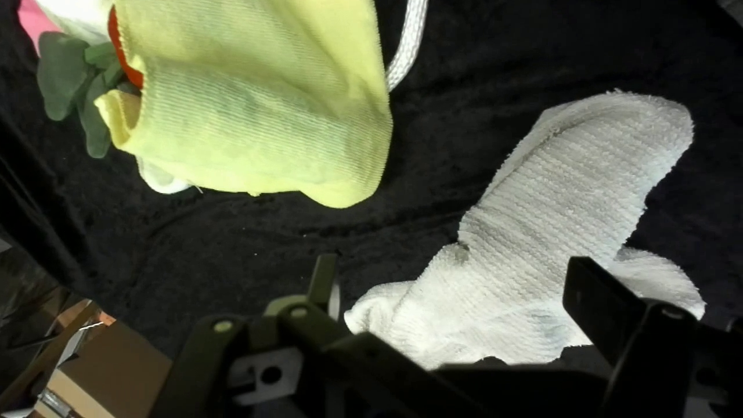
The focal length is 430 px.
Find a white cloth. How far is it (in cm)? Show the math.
Pixel: (522, 244)
Edge pixels: (502, 163), (558, 357)
Size in pixels = √((558 - 502)² + (357 - 163)²) = 202 px
Actual size ≈ 13.3 cm
Depth = focal length · actual size / size in pixels = 430 · 13.3 / 202 = 28.3 cm
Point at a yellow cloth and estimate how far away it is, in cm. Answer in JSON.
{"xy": [255, 127], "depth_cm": 22.1}
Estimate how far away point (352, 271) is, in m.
0.390
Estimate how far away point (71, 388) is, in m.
0.801
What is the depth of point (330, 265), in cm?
14.7
